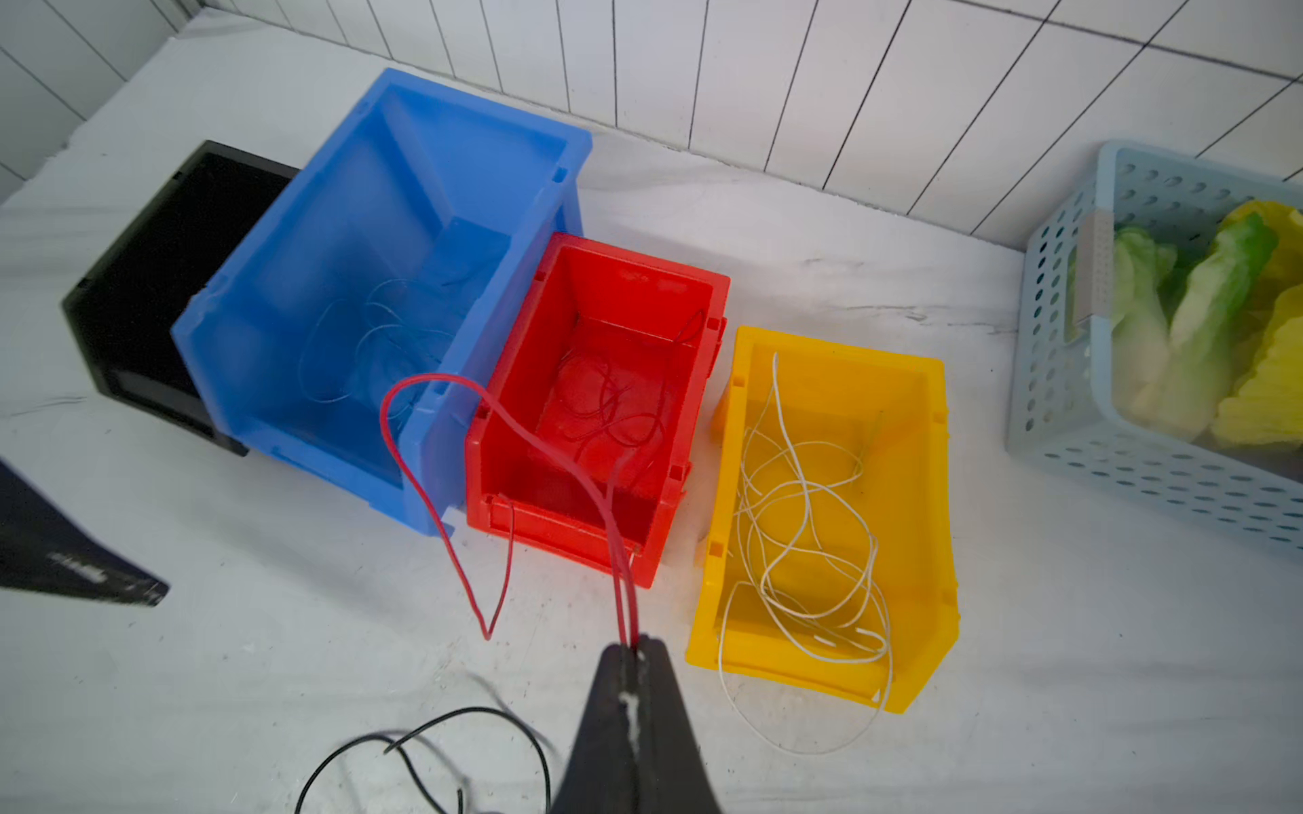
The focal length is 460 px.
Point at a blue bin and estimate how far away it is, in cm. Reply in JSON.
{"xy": [373, 283], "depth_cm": 34.3}
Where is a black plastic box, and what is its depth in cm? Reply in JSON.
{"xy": [124, 306], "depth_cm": 31.1}
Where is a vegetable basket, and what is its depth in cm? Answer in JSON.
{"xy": [1160, 190], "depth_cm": 31.6}
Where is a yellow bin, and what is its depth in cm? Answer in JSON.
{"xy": [862, 399], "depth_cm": 30.1}
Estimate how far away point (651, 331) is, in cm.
35.5
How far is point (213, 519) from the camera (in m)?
0.319
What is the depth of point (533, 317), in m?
0.279
